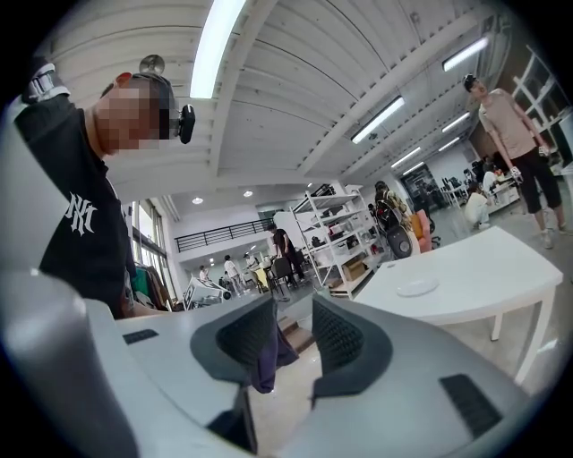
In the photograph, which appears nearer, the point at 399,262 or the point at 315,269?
the point at 399,262

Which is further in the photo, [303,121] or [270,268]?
[270,268]

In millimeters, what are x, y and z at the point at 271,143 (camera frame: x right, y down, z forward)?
(-306, -1544, 2208)

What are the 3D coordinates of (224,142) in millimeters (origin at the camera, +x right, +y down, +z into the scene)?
(-1007, -1346, 1792)

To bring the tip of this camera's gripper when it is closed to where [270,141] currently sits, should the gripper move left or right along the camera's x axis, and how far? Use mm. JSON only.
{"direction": "left", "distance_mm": 310}

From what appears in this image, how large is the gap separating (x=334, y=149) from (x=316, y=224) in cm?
208.1

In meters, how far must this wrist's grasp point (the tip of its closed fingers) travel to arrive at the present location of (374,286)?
0.795

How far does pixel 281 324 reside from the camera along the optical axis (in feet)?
6.115

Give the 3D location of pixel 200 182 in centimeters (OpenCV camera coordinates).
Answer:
(-147.6, -76.8, 198.3)

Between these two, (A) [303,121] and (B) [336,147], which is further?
(B) [336,147]

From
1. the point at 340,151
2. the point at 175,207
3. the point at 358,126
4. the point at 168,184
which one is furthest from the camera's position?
the point at 175,207

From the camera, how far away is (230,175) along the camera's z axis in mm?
2321

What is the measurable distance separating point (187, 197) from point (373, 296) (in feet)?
23.528

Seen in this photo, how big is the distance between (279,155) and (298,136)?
547mm

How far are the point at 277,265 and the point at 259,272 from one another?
0.612 metres

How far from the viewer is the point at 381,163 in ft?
14.743

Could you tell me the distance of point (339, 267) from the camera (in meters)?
2.156

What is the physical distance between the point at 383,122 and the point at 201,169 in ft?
13.544

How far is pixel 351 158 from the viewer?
3677mm

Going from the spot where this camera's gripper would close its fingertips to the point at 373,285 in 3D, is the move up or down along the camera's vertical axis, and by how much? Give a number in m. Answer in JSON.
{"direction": "down", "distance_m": 0.280}

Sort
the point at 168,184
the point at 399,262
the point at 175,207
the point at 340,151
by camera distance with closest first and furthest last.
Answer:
the point at 399,262
the point at 168,184
the point at 340,151
the point at 175,207

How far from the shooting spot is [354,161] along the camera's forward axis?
3871 mm

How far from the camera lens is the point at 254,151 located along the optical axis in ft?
7.381

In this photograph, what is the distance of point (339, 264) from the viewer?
2.186 metres

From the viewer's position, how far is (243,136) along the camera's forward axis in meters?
1.831

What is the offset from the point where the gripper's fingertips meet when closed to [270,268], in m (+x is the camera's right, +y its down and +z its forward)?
(-0.417, 0.917, 3.033)

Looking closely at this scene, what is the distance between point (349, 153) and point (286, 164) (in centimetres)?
194.8
